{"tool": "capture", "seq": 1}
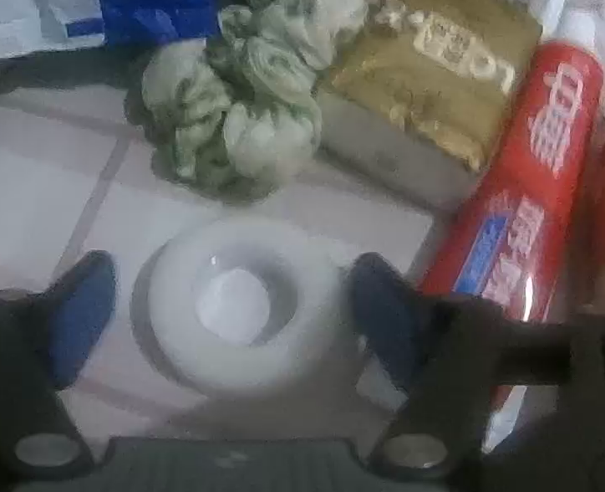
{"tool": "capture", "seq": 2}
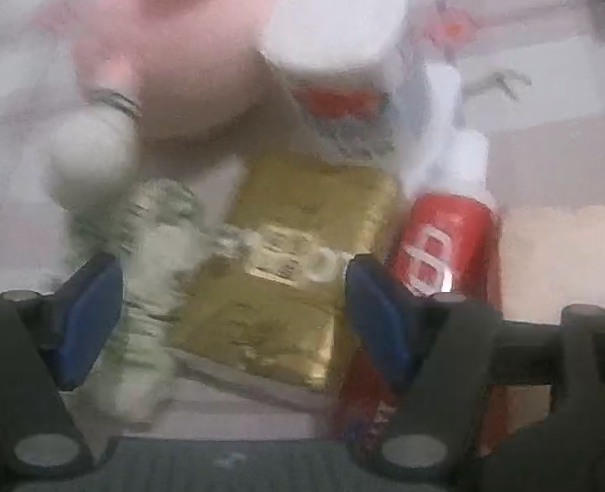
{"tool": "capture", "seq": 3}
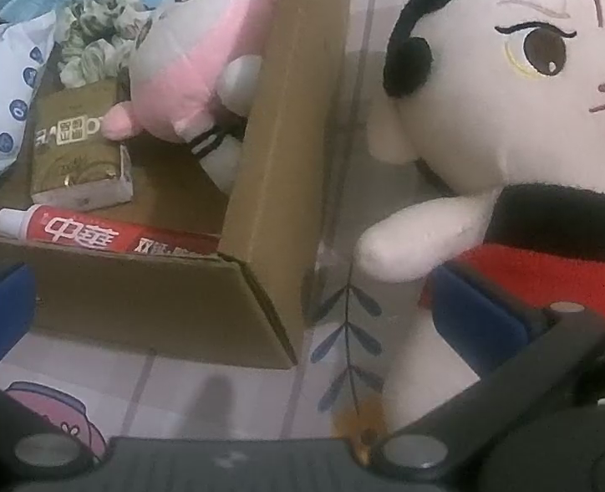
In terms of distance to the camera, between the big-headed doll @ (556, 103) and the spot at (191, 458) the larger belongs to the big-headed doll @ (556, 103).
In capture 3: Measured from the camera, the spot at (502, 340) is 11.2 centimetres away.
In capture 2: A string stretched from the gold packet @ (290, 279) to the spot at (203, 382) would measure 4.4 centimetres.
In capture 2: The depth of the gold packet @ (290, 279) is 17.8 centimetres.
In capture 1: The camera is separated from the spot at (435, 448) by 7.0 centimetres.
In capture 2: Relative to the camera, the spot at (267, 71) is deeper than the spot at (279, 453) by 14.4 centimetres.
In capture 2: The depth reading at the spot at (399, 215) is 18.4 centimetres.
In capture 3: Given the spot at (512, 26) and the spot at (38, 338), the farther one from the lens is the spot at (38, 338).
